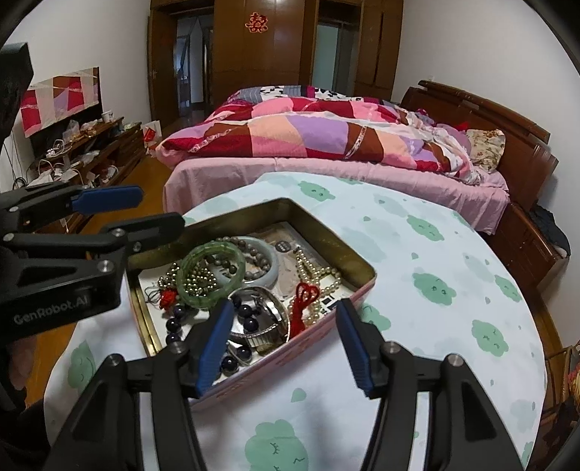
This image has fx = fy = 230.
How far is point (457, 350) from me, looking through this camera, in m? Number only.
0.173

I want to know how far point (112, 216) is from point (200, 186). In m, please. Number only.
0.945

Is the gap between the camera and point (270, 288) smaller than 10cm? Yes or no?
No.

